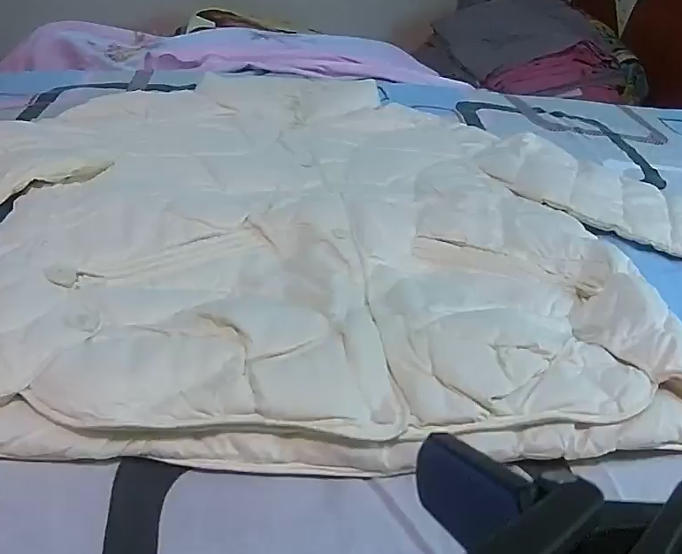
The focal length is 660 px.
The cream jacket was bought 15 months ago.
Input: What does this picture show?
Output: A cream quilted jacket is laid out flat on a bed, with part of a dark gripper showing at the lower right.
Input: i need the depth for pixel <30, 272>
Report lengths in cm. Leave out the unit.
Output: 41.3
Input: For this image, determine the depth of pixel <235, 46>. Report lengths in cm. Leave out the unit.
Output: 112.0
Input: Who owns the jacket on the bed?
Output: I can't tell from the photo who owns it.
Input: 50 centimetres — is pixel <666, 202> closer than that to the camera?
Output: No
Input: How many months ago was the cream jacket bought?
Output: It was bought 15 months ago.
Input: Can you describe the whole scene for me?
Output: A puffy cream jacket is spread across a bed covered with a pale sheet that has dark, bold patterns. Behind it are a pink cloth with a soft pattern and a stack of folded fabrics in grey and reddish pink. A dark gripper reaches in from the bottom right corner.
Input: Can you tell how far pixel <425, 378> is from the camera? Report lengths in cm. Leave out the unit.
Output: 37.1
